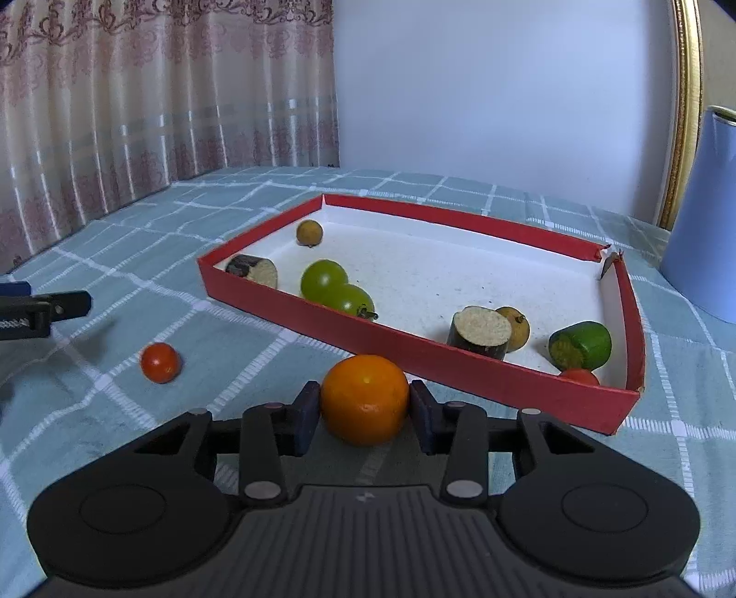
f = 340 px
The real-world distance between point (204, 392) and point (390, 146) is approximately 119.9 centimeters.
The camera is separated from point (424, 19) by 83.2 centimeters.
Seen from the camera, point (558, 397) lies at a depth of 14.7 centimeters.
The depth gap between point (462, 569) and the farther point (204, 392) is 14.5 centimeters.
